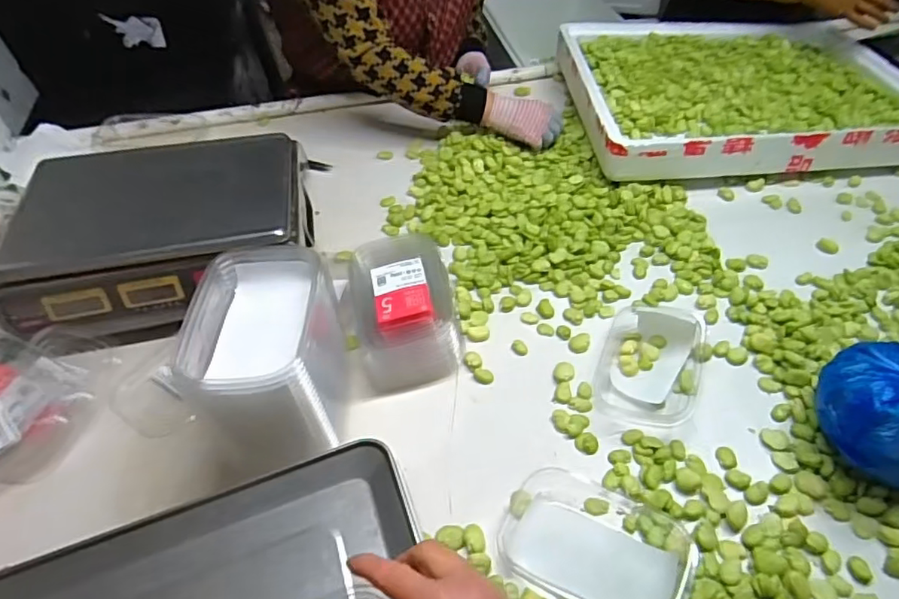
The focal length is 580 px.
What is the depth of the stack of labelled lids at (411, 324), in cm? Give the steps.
Edge pixels: (391, 236), (418, 386)
Actual span ≈ 18.2 cm
Span in the image = √((418 − 391)² + (386 − 236)²) = 152 px
Depth = focal length × actual span / span in the image = 580 × 18.2 / 152 = 69.4 cm
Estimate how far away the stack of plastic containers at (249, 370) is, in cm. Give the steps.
Edge pixels: (274, 245), (274, 468)
Actual span ≈ 22.2 cm
Span in the image = 468 − 245 = 223 px
Depth = focal length × actual span / span in the image = 580 × 22.2 / 223 = 57.7 cm
